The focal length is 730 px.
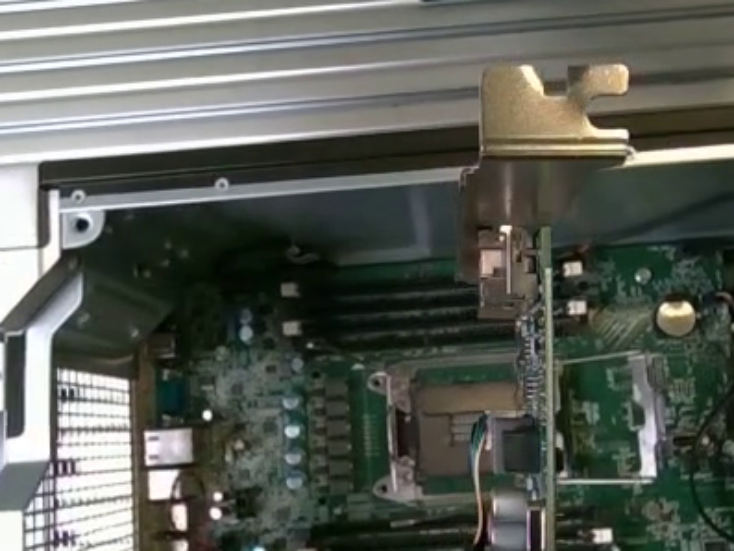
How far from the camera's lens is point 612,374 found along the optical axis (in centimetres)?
37.0

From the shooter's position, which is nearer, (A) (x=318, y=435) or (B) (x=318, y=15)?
(A) (x=318, y=435)

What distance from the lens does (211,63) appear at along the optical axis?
45.8 centimetres

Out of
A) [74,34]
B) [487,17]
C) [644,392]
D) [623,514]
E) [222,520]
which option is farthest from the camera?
[74,34]

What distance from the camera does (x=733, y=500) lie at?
1.143 ft

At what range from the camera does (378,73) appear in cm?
44.5

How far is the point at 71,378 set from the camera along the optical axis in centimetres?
30.6

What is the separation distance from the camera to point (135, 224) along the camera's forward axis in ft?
0.93

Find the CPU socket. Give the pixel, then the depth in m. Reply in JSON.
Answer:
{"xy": [437, 433], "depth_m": 0.372}

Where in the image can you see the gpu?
(540, 374)

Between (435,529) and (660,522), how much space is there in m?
0.12

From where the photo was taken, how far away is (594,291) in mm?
380

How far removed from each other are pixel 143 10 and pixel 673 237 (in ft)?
1.12

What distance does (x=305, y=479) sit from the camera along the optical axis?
14.86 inches

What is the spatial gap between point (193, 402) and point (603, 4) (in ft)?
1.08

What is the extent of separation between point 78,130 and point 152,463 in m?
0.21

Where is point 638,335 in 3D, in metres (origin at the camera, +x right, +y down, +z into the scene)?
(0.144, 0.031, 0.372)

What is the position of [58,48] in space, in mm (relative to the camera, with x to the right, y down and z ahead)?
(-186, -136, 473)

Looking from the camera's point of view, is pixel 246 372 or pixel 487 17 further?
pixel 487 17
